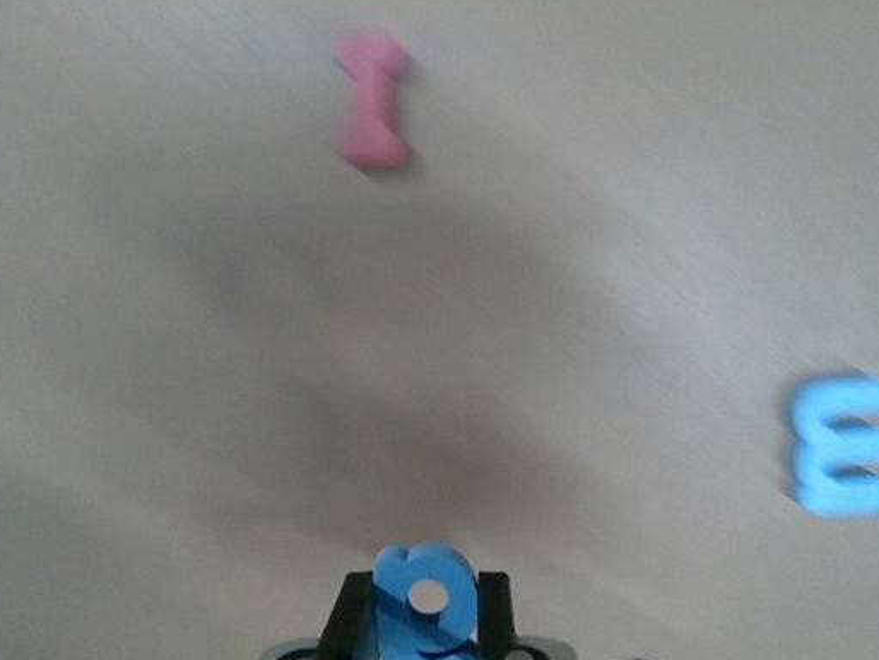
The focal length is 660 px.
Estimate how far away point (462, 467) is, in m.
0.189
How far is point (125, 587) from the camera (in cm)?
20.4
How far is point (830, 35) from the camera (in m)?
0.164
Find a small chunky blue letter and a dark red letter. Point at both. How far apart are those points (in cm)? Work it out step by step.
Small chunky blue letter: at (423, 616), depth ≈ 15.1 cm
Dark red letter: at (373, 98), depth ≈ 17.5 cm
Difference across the image ≈ 12.9 cm
Depth difference = 17.5 − 15.1 = 2.4 cm
Straight-line distance = √(difference across the image² + depth difference²) = √(12.9² + 2.4²) = 13.1 cm
